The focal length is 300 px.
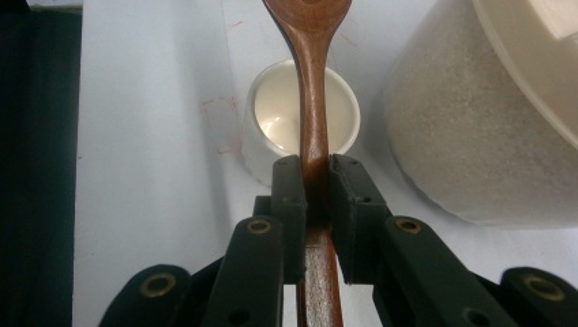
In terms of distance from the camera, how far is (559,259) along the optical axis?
0.796 feet

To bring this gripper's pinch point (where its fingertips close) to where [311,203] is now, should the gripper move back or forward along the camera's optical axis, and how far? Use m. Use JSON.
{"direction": "back", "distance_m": 0.018}

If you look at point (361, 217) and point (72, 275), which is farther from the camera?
point (72, 275)

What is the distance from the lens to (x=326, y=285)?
87 mm

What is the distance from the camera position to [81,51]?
0.714ft

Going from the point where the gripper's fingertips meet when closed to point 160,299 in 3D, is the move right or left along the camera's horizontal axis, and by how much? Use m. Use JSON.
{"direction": "left", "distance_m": 0.032}

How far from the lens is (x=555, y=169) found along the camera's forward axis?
0.129 metres

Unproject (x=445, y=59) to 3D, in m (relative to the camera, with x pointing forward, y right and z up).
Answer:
(0.159, 0.084, 0.056)

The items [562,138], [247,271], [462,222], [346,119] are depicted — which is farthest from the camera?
[462,222]

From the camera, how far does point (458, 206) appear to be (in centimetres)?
19.7

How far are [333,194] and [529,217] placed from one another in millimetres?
148

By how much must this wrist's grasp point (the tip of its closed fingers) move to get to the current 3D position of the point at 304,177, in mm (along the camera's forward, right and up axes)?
(-15, -4, 2)

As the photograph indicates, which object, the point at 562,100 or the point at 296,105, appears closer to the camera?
the point at 562,100

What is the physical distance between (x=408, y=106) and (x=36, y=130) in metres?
0.298

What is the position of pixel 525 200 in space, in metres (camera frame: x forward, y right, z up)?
(0.155, 0.125, -0.020)

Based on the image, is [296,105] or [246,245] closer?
[246,245]

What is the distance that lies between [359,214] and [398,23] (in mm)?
280

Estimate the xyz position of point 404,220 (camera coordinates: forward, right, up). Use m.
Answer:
(0.071, 0.028, -0.014)

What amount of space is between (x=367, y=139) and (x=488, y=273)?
0.139 m

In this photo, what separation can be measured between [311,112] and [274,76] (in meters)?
0.076

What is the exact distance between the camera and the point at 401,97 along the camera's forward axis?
204 mm

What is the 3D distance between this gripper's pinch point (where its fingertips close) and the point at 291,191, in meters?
0.033

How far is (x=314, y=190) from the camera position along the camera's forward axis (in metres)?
0.096

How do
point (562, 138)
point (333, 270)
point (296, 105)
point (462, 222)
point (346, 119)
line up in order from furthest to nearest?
point (462, 222)
point (296, 105)
point (346, 119)
point (562, 138)
point (333, 270)

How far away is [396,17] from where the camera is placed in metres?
0.293

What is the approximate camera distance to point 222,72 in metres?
0.236

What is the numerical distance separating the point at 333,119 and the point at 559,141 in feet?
0.339
